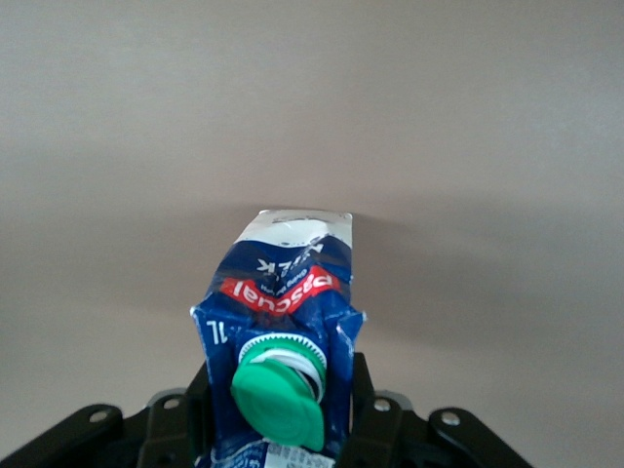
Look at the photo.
[request] Point 131,163 farther than point 532,40 by?
[reply] Roughly 4.3 cm.
[request] Point 131,331 farther than point 299,21 by?
[reply] Roughly 8.1 cm.
[request] Point 83,342 farther than point 332,201 by?
[reply] Roughly 5.4 cm.
